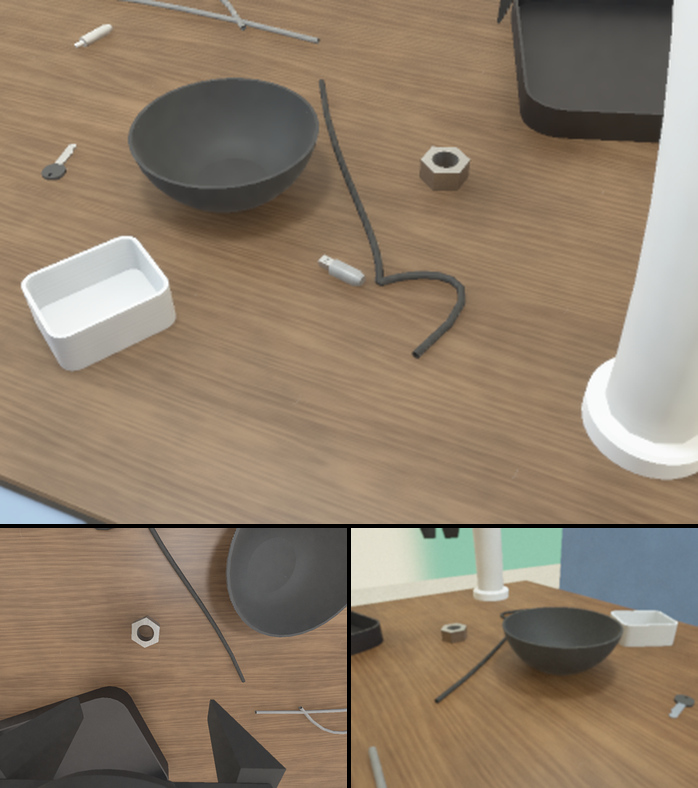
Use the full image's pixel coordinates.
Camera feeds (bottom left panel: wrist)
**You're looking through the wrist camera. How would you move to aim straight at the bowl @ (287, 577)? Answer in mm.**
Right 177 millimeters and up 80 millimeters

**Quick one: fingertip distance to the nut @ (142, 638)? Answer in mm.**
Approximately 150 millimeters

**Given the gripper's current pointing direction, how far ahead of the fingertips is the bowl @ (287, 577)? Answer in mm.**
Approximately 171 millimeters

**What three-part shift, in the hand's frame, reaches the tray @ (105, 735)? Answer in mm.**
Left 120 millimeters, down 209 millimeters and forward 148 millimeters

